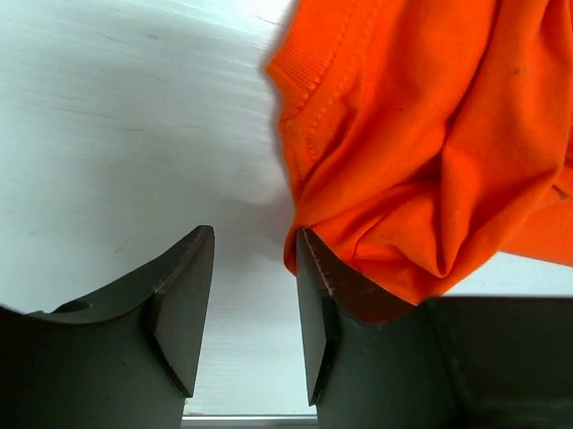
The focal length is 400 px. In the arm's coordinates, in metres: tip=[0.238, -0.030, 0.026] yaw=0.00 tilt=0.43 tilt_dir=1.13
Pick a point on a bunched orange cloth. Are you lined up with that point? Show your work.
Bunched orange cloth: at (435, 97)
Spot straight below the gripper: (245, 208)
Offset right in the picture ≈ 0.063 m
Offset up in the picture ≈ 0.050 m
Picture right, in the arm's axes = (cos(yaw), sin(yaw)) = (cos(0.00), sin(0.00)) = (1.000, 0.000)
Picture up, in the arm's axes = (-sin(yaw), cos(yaw)) = (0.000, 1.000)
Move = offset right × picture right + offset up × picture up = 0.063 × (1.000, 0.000) + 0.050 × (0.000, 1.000) = (0.063, 0.050) m
New position = tip + move = (0.238, -0.030) + (0.063, 0.050) = (0.301, 0.020) m
Length of the move = √(0.063² + 0.050²) = 0.080 m
Lined up (within 0.02 m)? 0.080 ≥ 0.02, so no
